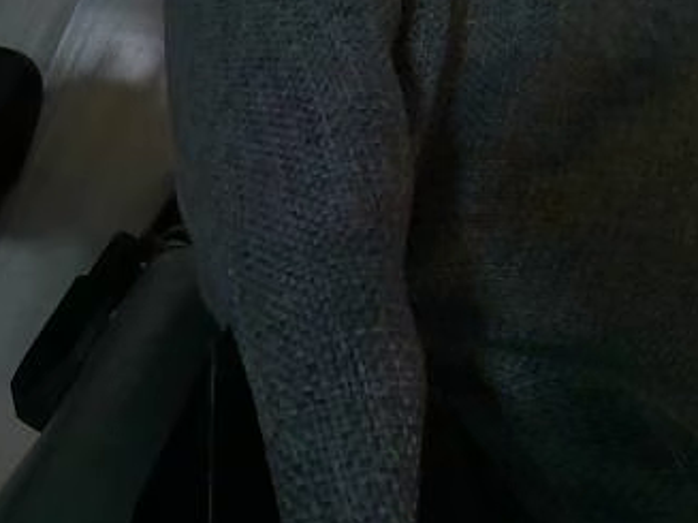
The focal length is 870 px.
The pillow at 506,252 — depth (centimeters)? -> 10.8 cm.
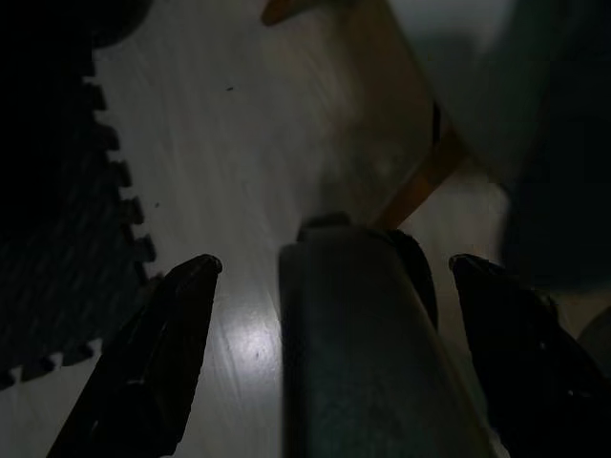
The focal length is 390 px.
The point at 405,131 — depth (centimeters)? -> 51.7 cm.
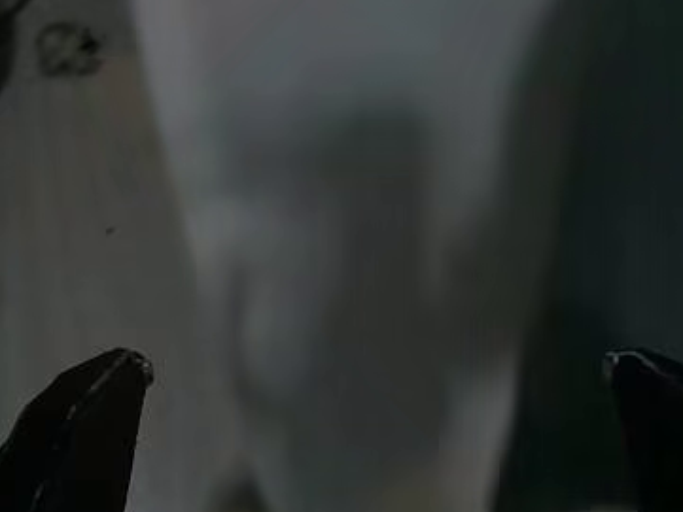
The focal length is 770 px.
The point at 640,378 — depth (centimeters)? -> 10.6 cm.
